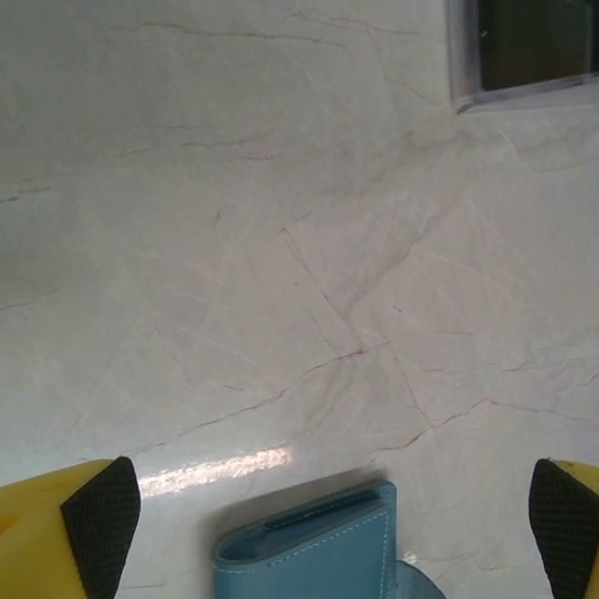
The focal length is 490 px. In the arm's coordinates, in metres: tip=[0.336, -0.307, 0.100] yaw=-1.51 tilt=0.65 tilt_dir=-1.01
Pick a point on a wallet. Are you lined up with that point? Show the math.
Wallet: at (330, 548)
Spot straight below the gripper: (194, 378)
Error right in the picture: about 0.041 m
Error up in the picture: about -0.069 m
Picture right, in the arm's axes = (cos(yaw), sin(yaw)) = (cos(-1.51), sin(-1.51)) = (0.061, -0.998)
Picture up, in the arm's axes = (-sin(yaw), cos(yaw)) = (0.998, 0.061)
Move = error right * picture right + error up * picture up = 0.041 * (0.061, -0.998) + (-0.069) * (0.998, 0.061) = (-0.066, -0.045) m
Goal = tip + move = (0.336, -0.307) + (-0.066, -0.045) = (0.270, -0.352) m
Distance to move = sqrt((-0.066)^2 + (-0.045)^2) = 0.080 m
Lined up (within 0.02 m)? 0.080 >= 0.02, so no
